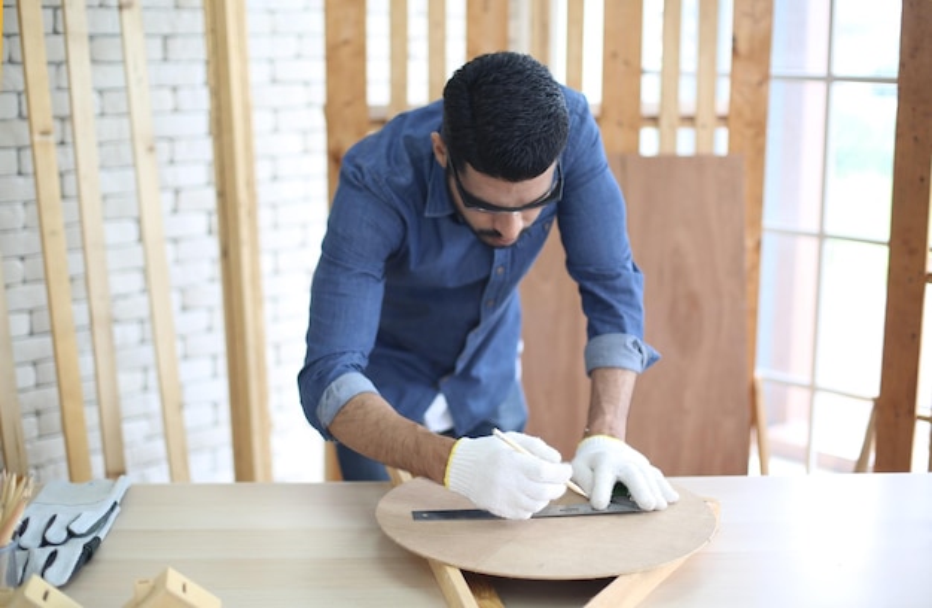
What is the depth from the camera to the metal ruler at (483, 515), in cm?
174.6
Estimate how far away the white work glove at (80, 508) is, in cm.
180.5
